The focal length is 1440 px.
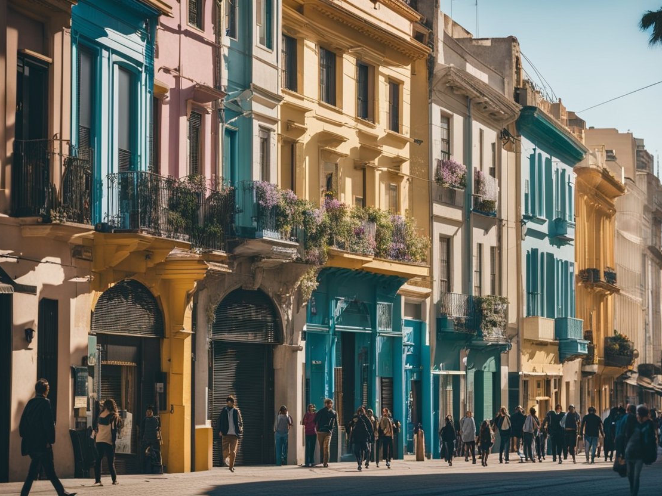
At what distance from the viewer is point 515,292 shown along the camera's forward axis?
177ft

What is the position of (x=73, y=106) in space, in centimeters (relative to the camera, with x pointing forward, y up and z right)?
(2658, 261, -474)

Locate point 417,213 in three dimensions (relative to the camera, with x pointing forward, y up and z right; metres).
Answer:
(45.01, 1.09, 2.71)

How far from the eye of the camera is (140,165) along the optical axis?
95.2 feet

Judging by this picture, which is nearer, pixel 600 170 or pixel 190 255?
pixel 190 255

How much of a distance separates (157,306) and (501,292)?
77.5ft

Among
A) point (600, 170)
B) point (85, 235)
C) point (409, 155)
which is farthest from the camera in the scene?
point (600, 170)

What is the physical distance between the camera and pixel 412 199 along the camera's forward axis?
44640mm

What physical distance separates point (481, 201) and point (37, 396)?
3043 cm

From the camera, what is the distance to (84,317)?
27.1 metres

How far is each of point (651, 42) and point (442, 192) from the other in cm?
1408

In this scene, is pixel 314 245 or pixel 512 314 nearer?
pixel 314 245

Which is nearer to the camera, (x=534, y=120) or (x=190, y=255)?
(x=190, y=255)

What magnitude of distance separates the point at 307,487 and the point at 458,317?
2174 cm

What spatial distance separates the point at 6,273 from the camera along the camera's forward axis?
24163 mm

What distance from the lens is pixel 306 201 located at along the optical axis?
34.7 m

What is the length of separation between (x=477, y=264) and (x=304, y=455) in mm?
15358

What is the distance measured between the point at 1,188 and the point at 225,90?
9.44m

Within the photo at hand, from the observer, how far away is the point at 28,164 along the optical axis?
2497cm

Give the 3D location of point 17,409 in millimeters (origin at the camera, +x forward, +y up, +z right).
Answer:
(24756, -2771, -5378)

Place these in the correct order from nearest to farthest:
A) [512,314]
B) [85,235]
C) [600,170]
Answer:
[85,235] → [512,314] → [600,170]

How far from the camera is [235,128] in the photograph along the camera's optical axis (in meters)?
33.4

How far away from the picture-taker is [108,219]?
2709cm
